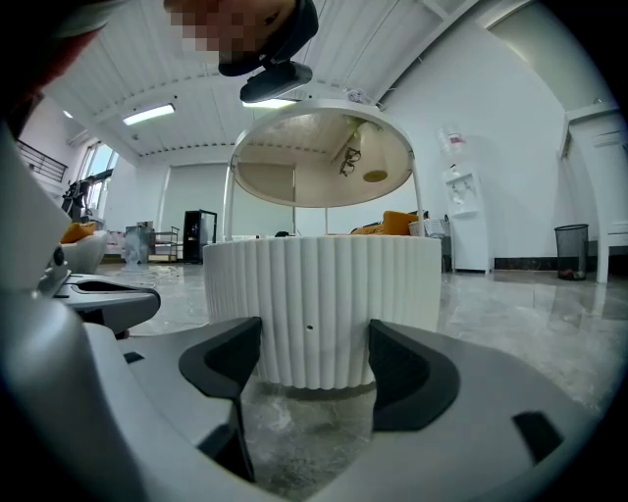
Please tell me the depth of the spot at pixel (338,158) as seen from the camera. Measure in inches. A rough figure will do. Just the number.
16

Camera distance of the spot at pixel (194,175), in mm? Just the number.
2957

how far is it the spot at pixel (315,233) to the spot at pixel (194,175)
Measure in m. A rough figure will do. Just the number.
3.48

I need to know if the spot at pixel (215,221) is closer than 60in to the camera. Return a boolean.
False

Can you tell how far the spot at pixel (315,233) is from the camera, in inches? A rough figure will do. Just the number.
144

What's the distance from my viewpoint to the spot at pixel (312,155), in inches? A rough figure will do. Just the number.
15

